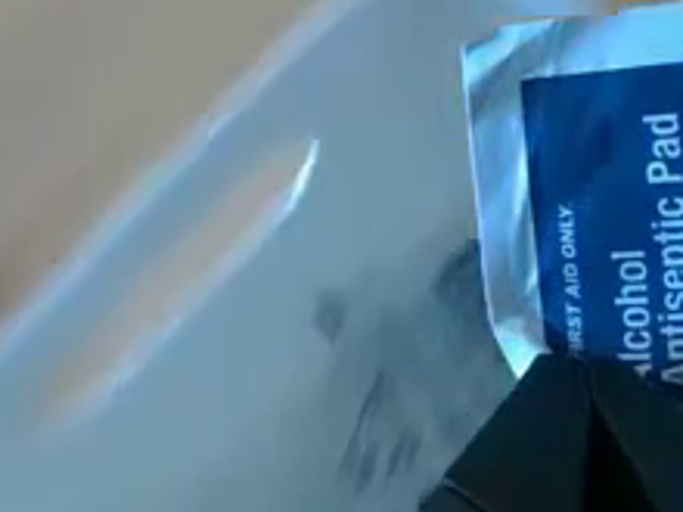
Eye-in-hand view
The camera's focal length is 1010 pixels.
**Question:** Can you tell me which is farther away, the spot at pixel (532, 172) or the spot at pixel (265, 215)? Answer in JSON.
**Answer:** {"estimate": "spot at pixel (265, 215)"}

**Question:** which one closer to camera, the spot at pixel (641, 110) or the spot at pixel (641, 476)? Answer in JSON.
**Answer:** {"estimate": "spot at pixel (641, 476)"}

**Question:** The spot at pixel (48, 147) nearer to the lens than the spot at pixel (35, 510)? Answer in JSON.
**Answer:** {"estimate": false}

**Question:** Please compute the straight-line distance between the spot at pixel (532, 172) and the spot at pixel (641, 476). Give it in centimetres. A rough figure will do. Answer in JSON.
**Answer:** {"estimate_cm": 4}

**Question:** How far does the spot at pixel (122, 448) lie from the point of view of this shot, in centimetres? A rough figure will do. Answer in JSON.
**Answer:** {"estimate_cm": 21}

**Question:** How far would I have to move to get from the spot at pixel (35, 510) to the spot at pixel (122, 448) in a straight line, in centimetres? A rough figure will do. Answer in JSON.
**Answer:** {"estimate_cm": 3}

